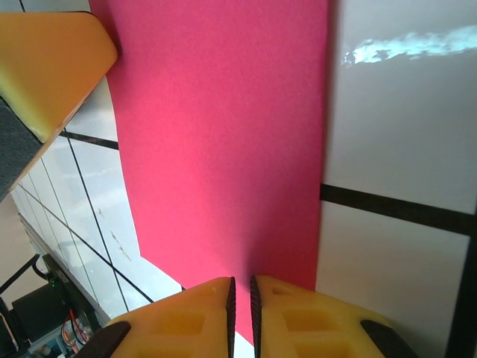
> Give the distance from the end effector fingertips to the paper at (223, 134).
~5 cm
